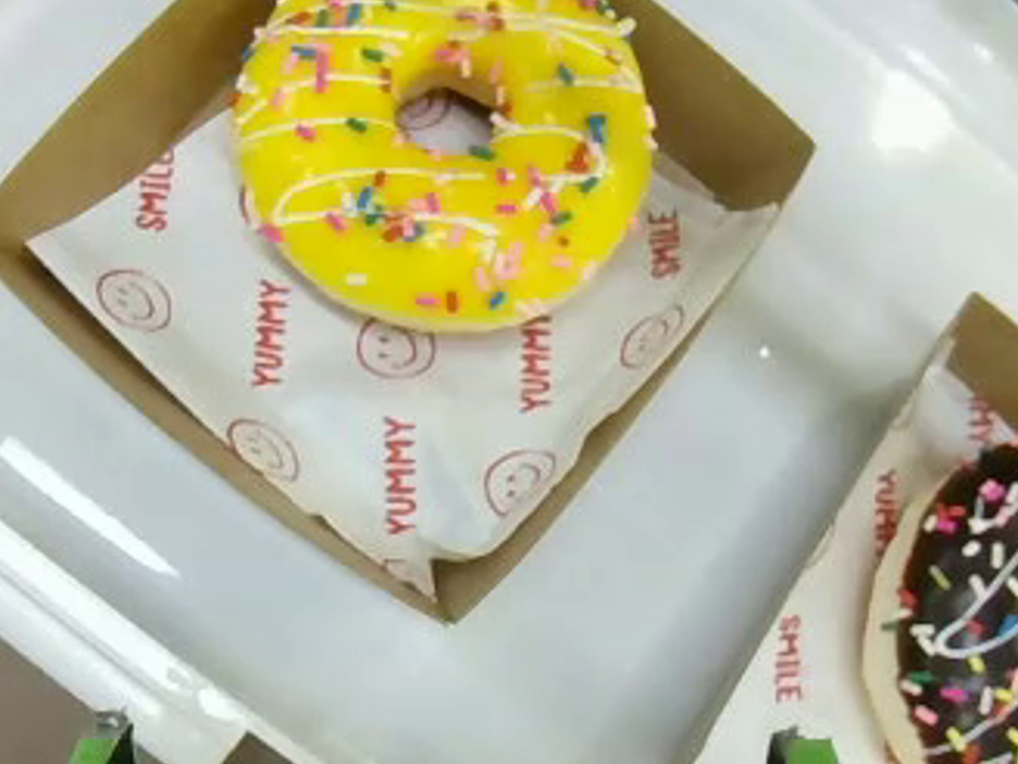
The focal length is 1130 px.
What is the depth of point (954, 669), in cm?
22.0
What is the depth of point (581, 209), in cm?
23.1
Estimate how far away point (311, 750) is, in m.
0.235
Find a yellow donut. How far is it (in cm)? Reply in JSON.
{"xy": [423, 237], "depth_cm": 22.6}
